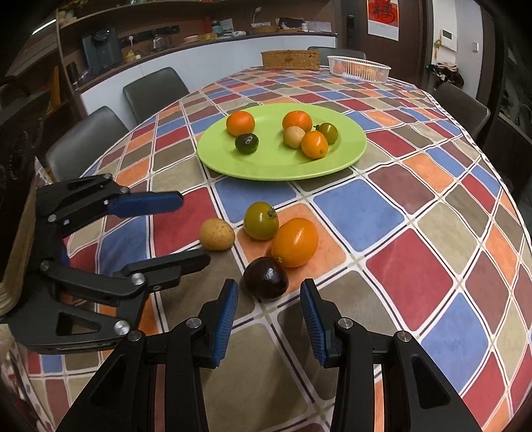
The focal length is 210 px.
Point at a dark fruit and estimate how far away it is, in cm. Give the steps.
Position in the image: (265, 278)
Endpoints: (249, 263), (282, 295)
Size in pixels = sqrt((282 - 249)^2 + (295 - 263)^2) = 46 px
True size ≈ 2.9 cm
Depth = focal length * true size / size in pixels = 210 * 2.9 / 46 = 13.2 cm
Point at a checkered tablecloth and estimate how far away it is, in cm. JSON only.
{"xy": [392, 213], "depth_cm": 16.8}
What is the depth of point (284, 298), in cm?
13.3
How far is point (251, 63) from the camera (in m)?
1.49
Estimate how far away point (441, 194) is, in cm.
17.9
